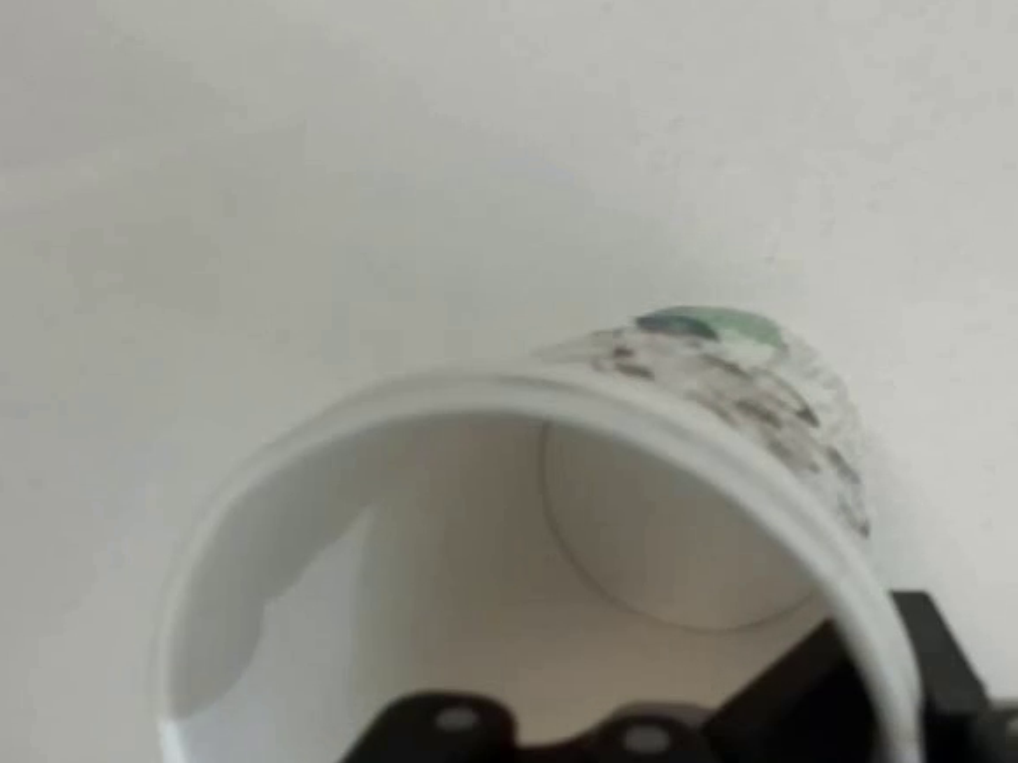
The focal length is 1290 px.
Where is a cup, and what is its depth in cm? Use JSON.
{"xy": [585, 546], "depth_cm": 26.8}
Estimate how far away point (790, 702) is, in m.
0.140
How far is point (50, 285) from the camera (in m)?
0.312
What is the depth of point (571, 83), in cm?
26.1
